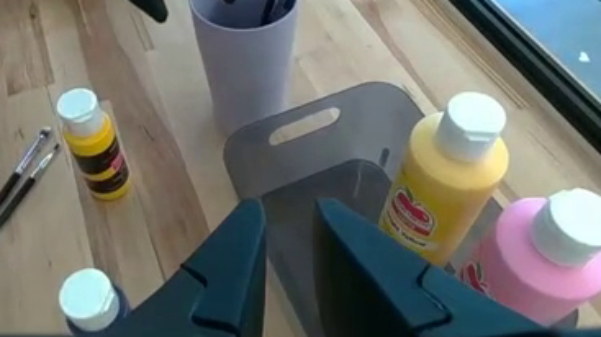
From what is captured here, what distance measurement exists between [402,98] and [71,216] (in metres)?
0.260

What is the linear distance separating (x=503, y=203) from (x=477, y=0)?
0.228m

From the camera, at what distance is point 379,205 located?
41.5 cm

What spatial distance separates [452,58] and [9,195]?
1.336 ft

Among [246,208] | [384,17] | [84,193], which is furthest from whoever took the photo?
[384,17]

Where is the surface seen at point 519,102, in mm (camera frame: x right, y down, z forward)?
(191, -59, 483)

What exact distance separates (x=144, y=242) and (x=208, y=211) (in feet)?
0.173

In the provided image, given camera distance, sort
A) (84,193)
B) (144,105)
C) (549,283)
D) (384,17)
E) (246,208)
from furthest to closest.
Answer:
1. (384,17)
2. (144,105)
3. (84,193)
4. (549,283)
5. (246,208)

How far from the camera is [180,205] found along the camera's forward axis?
405 mm

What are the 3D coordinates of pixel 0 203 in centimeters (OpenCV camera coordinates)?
(-23.2, 2.8, 39.0)

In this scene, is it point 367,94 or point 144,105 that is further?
point 144,105

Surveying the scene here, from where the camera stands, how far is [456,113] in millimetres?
253

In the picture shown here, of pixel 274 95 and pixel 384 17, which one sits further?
pixel 384 17

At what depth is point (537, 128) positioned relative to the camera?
1.535 feet

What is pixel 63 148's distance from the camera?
427 mm

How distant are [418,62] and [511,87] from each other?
0.084m

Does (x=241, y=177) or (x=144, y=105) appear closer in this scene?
(x=241, y=177)

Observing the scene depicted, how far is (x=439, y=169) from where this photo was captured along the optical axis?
0.872ft

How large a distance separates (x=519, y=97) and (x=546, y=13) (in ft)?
5.253

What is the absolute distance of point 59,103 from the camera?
1.084ft

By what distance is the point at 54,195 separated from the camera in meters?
0.401

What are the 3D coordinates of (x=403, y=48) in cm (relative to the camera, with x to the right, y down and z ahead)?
(9.8, -11.6, 51.4)

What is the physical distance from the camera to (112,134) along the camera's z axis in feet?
1.175
